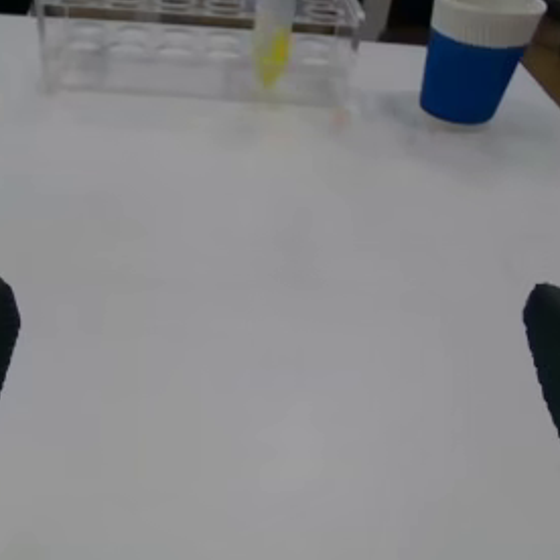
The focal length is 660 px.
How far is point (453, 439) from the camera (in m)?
0.290
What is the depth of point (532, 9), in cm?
46.6
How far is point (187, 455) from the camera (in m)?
0.274
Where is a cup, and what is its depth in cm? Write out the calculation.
Pixel: (485, 17)
Endpoints: (429, 47), (517, 59)
Span in the image = √((517 - 429)² + (59 - 47)²) = 89 px
Actual span ≈ 6.3 cm
Distance from the camera = focal length × actual span / span in the image = 660 × 6.3 / 89 = 46.7 cm
